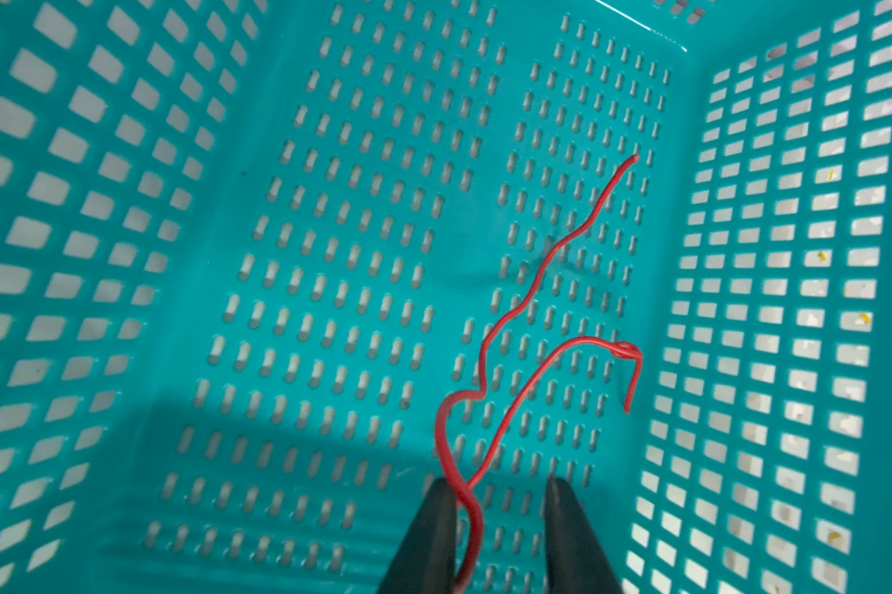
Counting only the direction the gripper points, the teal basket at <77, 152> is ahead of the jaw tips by 4.4 cm.
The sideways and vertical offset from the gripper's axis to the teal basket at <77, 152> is 10.4 cm left and 6.4 cm up.
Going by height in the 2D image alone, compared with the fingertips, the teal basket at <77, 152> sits higher.
